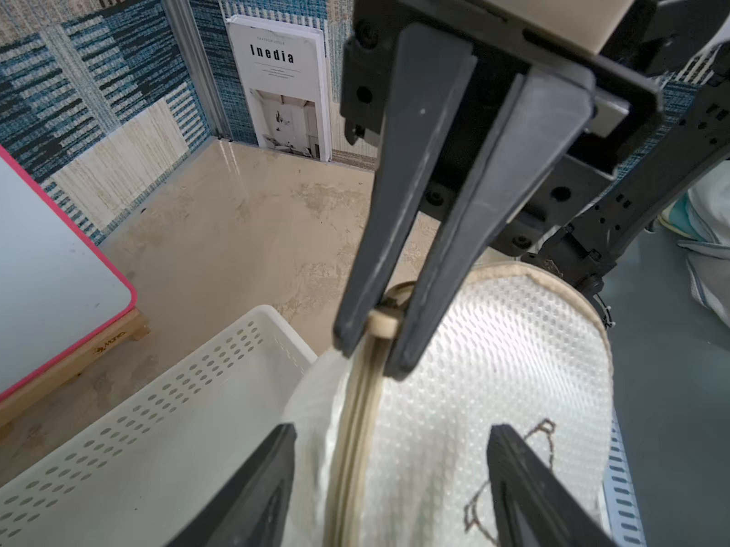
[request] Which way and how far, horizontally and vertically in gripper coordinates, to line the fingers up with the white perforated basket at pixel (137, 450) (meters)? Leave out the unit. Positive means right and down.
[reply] (-0.279, 0.229)
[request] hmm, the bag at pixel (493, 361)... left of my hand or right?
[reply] right
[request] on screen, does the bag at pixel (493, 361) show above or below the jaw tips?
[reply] Above
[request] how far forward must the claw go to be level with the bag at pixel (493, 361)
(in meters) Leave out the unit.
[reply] 0.024
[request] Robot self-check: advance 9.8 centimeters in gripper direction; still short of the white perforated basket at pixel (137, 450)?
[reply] Yes
